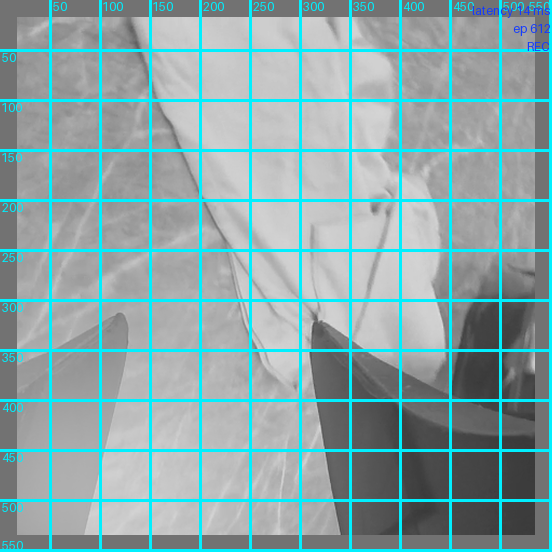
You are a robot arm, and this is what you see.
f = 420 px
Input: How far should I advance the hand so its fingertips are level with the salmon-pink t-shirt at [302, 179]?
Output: 174 millimeters
